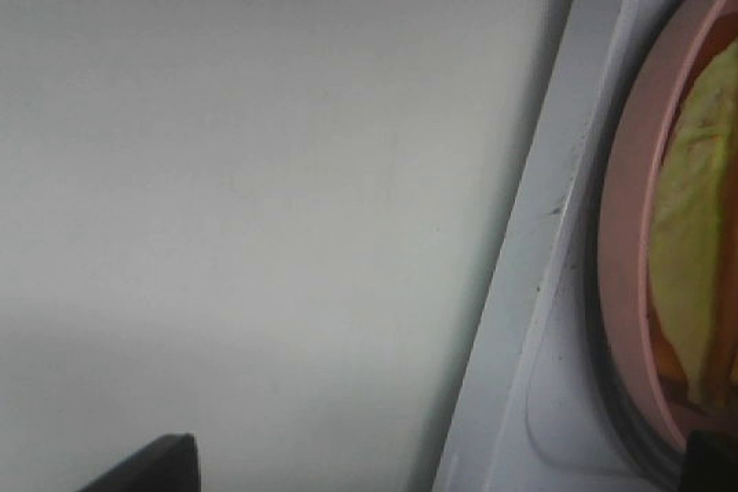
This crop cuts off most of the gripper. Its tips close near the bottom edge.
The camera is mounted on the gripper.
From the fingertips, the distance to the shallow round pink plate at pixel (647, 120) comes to 15 centimetres.
